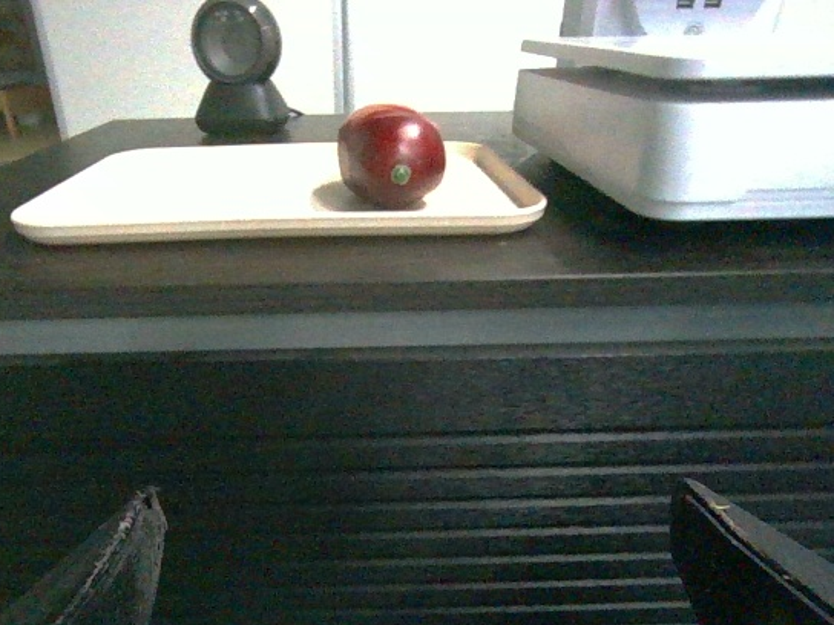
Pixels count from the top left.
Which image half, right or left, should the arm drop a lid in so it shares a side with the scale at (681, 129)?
right
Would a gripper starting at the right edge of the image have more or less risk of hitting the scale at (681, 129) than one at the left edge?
more
